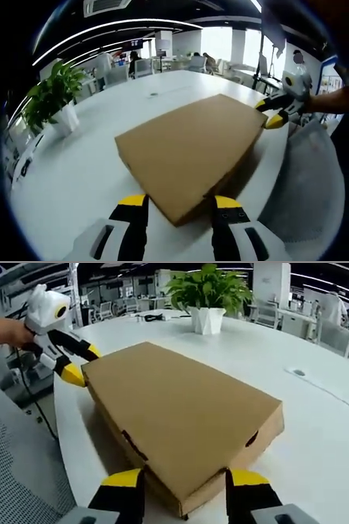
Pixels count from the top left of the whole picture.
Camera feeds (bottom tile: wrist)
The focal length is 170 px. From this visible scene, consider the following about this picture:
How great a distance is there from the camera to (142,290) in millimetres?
6081

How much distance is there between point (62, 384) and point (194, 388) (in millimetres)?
443

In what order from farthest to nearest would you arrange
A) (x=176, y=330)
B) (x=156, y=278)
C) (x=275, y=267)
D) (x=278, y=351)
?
(x=156, y=278)
(x=275, y=267)
(x=176, y=330)
(x=278, y=351)

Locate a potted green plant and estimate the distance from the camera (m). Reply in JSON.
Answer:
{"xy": [206, 293], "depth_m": 0.544}

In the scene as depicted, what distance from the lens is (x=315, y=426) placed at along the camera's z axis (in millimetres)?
236

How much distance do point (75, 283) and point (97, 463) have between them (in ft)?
7.35

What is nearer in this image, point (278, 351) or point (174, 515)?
point (174, 515)

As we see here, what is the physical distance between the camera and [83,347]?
28.8 cm

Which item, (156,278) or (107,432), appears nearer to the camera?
(107,432)

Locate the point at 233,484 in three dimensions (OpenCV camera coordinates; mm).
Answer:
(33, 53, 82)

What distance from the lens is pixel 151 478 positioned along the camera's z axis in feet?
0.39

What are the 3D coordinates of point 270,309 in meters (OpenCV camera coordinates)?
(1.785, -1.634, 2.535)

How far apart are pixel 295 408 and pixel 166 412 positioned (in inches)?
11.36

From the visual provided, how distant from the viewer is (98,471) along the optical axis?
0.673 ft

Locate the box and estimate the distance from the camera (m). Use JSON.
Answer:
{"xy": [180, 412], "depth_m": 0.158}

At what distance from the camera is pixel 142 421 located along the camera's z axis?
15.2 centimetres

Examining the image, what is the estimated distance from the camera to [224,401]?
165 mm

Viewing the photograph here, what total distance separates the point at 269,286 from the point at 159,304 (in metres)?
3.64

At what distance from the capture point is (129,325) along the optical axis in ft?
3.42
